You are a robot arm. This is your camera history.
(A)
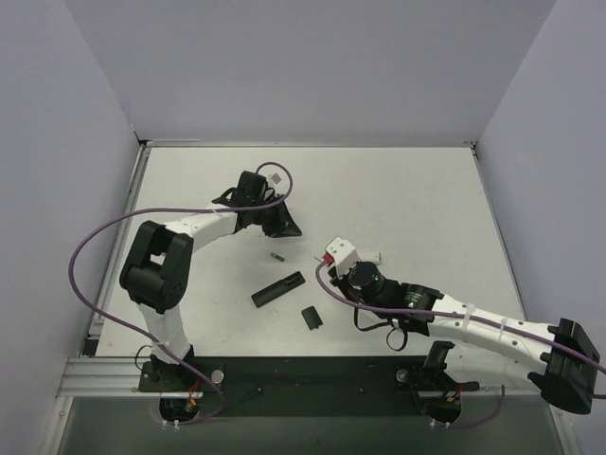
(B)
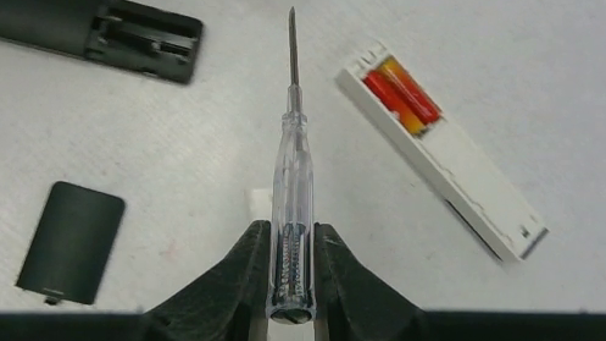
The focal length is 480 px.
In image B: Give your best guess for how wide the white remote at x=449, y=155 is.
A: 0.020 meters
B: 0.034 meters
B

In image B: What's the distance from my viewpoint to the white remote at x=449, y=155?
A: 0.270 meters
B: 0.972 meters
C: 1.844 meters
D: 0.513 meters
A

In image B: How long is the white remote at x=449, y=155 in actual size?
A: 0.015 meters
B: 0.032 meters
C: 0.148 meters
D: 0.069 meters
C

